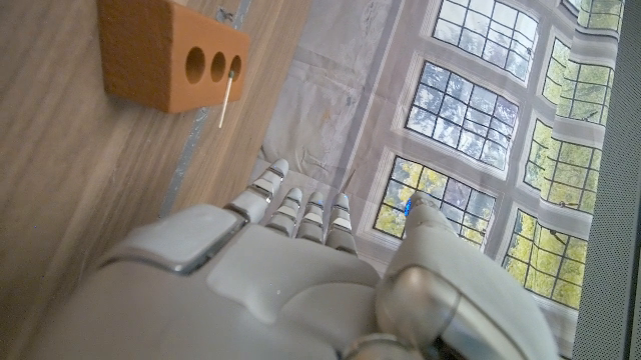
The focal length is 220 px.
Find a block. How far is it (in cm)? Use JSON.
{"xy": [164, 55], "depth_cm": 12.0}
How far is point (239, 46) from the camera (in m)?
0.188
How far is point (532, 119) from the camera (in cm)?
58.0
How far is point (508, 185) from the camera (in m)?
0.551
